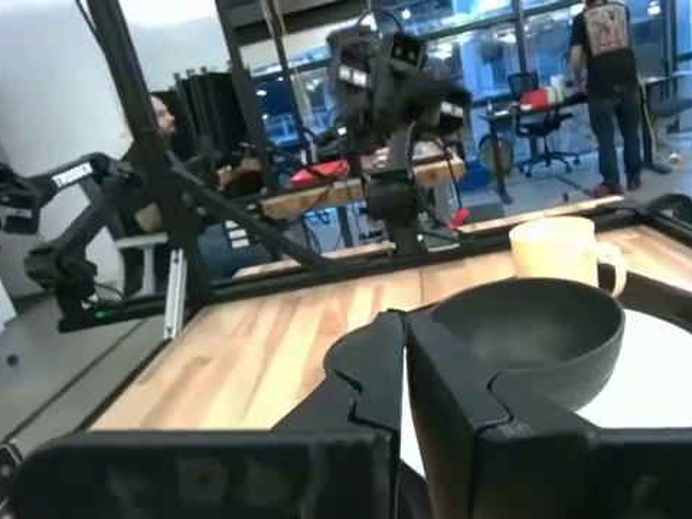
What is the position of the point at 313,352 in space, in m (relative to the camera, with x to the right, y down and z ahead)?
(-0.038, 0.111, 0.562)

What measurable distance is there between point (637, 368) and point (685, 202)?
427 millimetres

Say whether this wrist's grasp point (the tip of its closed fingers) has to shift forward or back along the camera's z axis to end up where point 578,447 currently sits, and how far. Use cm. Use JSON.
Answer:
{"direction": "back", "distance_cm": 7.4}

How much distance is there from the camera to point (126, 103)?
720mm

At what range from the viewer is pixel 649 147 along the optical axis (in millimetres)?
3922

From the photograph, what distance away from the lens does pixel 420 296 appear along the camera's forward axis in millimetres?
643

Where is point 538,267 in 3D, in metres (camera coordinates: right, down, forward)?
(0.197, 0.008, 0.470)

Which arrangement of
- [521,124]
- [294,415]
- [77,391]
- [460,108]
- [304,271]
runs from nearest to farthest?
[294,415] < [460,108] < [304,271] < [77,391] < [521,124]

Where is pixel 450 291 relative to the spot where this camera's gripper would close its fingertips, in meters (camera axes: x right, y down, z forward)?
(0.126, 0.026, 0.520)

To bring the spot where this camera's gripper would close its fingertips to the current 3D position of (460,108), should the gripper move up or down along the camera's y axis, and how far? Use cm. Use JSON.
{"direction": "up", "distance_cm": 20.4}

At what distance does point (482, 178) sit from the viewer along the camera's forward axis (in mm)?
4443

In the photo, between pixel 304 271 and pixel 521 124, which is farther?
pixel 521 124

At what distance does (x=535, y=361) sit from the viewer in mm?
374

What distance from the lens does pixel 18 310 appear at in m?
4.209

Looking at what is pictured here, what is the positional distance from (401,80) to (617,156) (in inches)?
155.45

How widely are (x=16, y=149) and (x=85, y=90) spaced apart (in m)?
0.790

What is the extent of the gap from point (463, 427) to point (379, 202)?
676mm

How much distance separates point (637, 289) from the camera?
48.1cm

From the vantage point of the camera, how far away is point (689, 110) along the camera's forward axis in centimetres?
411.5

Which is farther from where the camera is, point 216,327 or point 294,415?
point 216,327

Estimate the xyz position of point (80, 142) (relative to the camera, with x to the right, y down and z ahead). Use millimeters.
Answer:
(-2127, -941, 3830)

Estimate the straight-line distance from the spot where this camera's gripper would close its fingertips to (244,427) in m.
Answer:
0.403

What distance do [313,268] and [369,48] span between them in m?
0.358

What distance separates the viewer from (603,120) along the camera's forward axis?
11.496 ft

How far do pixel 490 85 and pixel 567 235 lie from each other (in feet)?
14.479

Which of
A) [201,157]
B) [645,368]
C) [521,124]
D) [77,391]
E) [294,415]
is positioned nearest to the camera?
[294,415]

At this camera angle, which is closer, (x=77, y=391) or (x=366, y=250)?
(x=366, y=250)
